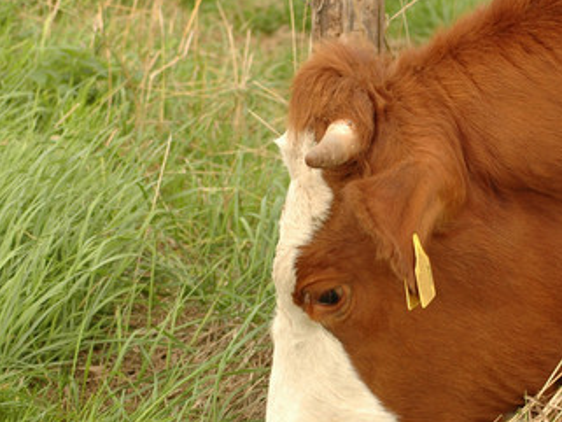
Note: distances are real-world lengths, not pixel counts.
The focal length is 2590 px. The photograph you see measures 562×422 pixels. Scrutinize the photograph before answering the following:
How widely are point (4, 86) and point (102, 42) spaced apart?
2.44 feet

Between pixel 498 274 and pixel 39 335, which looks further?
pixel 39 335

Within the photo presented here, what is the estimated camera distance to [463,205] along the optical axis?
18.1 feet

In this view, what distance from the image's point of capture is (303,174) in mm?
5638

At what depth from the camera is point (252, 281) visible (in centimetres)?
808

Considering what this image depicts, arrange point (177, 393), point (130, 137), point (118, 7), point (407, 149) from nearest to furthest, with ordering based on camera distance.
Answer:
point (407, 149) < point (177, 393) < point (130, 137) < point (118, 7)

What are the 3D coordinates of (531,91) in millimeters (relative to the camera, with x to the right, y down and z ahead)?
(533, -253, 5514)

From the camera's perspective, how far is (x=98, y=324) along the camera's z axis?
7.61 m

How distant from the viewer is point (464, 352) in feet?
19.4

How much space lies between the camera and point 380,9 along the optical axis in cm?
786

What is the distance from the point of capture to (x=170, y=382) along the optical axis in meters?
7.30

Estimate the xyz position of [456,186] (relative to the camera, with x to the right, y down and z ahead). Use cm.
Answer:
(36, -5, 538)

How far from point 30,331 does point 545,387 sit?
1825 mm

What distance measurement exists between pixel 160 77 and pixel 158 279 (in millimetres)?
1900

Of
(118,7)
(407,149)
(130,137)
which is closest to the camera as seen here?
(407,149)

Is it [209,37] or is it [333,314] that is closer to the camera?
[333,314]

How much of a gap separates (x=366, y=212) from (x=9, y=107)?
3980 mm

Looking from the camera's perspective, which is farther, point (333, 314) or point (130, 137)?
point (130, 137)

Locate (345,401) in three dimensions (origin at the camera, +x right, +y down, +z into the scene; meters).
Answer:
(0.15, 0.44, 6.02)

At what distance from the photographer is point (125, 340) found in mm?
7509

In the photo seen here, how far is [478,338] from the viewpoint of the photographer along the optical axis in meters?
5.88

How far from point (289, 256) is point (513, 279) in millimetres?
499

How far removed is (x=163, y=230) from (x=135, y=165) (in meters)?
0.43
